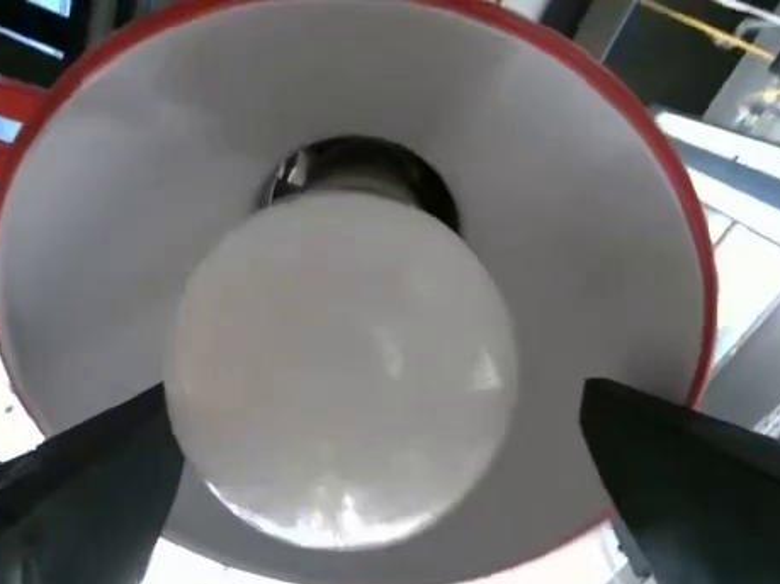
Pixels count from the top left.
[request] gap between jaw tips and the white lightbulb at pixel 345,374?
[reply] Looks like 31 millimetres.
